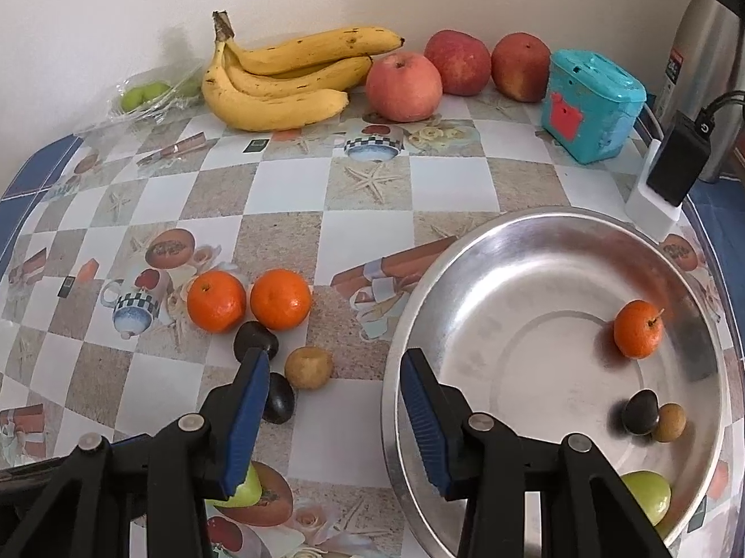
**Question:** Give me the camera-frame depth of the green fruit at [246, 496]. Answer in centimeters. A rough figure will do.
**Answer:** Close to 15cm.

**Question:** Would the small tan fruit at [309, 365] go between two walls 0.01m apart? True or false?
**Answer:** false

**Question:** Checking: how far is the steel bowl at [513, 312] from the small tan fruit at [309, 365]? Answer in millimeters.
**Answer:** Around 126mm.

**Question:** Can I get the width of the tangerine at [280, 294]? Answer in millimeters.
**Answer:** About 35mm, judging by the image.

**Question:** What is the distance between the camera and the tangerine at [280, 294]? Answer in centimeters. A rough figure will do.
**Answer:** I'd say 20cm.

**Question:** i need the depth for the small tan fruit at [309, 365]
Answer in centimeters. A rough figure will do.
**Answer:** Around 18cm.

